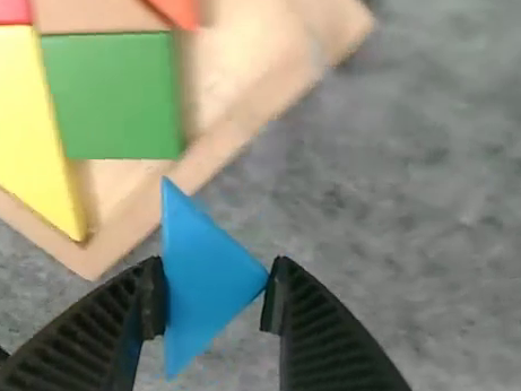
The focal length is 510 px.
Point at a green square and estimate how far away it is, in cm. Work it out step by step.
Location: (111, 92)
Edge pixels: (111, 33), (114, 159)
Span in pixels = sqrt((114 - 111)**2 + (159 - 33)**2) = 126 px
True span ~ 3.6 cm
Distance from the camera = focal length * true span / span in pixels = 510 * 3.6 / 126 = 14.6 cm
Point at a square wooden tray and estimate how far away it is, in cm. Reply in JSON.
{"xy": [331, 17], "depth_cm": 12.8}
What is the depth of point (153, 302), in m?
0.113
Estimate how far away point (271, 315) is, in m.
0.115
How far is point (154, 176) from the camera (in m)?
0.159
